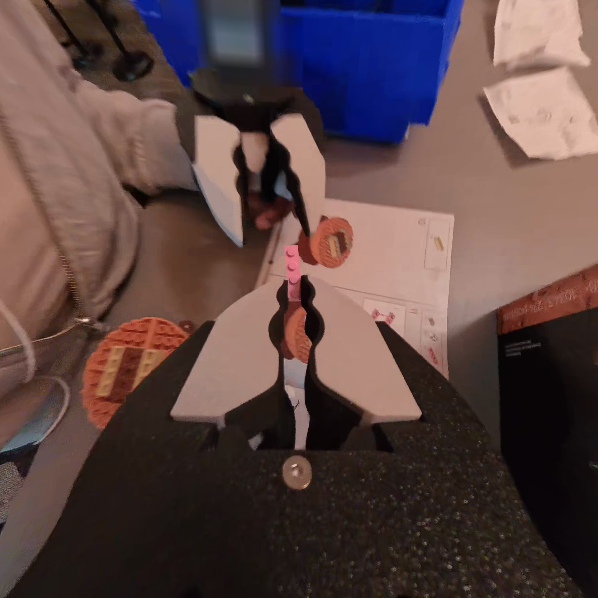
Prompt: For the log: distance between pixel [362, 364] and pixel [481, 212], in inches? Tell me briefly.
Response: roughly 10 inches

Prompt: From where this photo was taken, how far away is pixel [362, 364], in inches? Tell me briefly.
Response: It's roughly 3 inches from the lens.

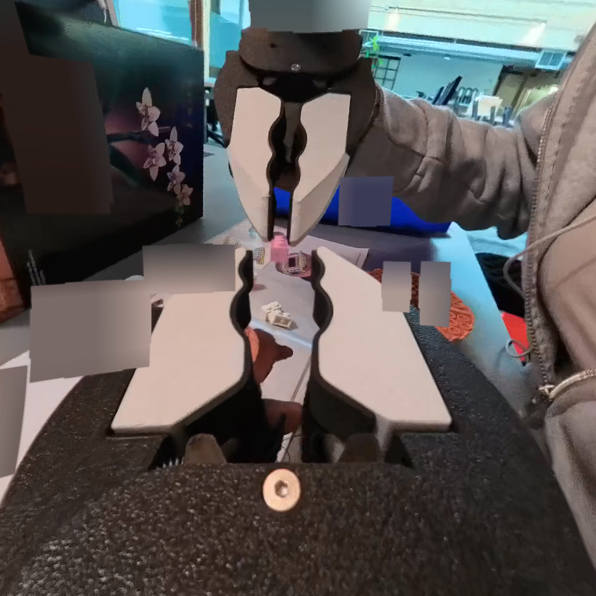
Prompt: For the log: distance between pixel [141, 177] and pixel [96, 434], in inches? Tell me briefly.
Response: roughly 11 inches

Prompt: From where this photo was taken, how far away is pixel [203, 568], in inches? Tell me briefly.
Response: It's roughly 2 inches from the lens.

